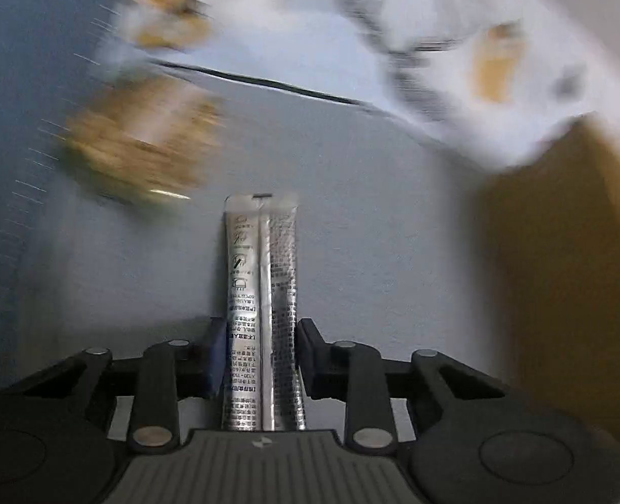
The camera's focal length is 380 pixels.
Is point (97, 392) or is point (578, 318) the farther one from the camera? point (578, 318)
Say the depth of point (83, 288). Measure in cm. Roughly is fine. 15
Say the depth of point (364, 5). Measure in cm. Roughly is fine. 33
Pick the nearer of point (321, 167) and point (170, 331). point (170, 331)
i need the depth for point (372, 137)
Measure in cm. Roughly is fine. 27
